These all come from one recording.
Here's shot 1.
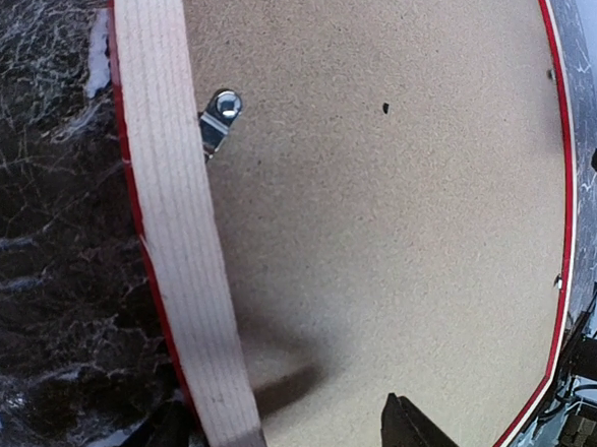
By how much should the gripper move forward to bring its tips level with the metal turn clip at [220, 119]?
2.9 cm
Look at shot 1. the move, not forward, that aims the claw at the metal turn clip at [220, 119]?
left 1.7 cm and up 7.9 cm
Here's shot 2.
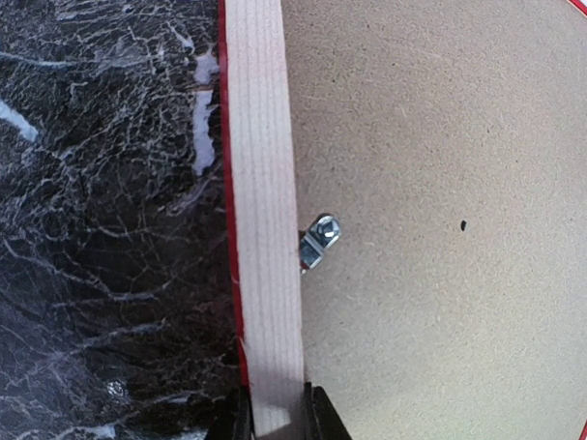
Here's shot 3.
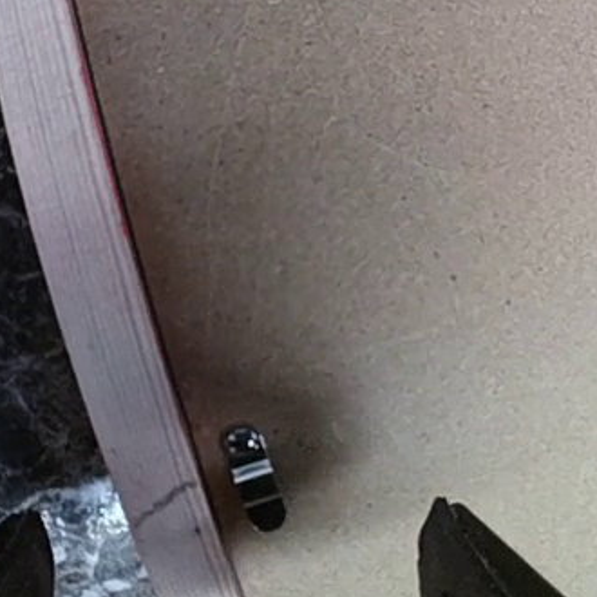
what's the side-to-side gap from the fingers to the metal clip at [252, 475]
right 0.4 cm
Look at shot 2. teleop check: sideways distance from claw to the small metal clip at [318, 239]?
right 1.1 cm
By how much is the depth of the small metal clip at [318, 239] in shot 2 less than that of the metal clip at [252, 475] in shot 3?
3.1 cm
